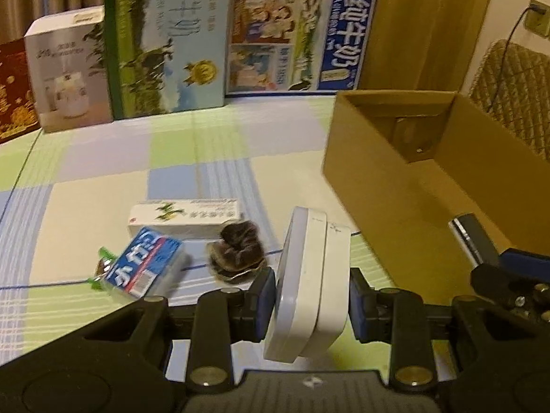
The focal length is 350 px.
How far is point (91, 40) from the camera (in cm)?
42.1
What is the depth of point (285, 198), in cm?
45.4
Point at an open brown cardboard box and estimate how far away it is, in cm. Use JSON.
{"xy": [415, 179], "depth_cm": 30.2}
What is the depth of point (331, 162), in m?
0.47
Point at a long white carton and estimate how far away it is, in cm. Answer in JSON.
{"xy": [185, 216], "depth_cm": 36.4}
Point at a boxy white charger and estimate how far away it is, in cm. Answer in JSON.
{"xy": [309, 292], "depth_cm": 12.7}
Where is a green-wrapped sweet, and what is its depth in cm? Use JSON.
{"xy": [102, 263], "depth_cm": 30.8}
